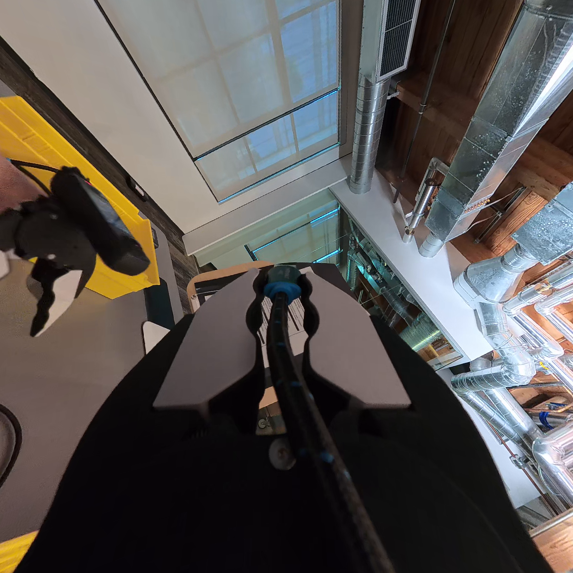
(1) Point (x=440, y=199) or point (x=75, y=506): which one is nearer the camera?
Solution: point (x=75, y=506)
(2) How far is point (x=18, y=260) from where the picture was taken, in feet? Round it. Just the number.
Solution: 1
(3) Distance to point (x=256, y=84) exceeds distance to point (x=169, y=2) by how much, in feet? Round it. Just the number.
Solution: 2
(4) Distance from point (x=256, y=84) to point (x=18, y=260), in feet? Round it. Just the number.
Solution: 10
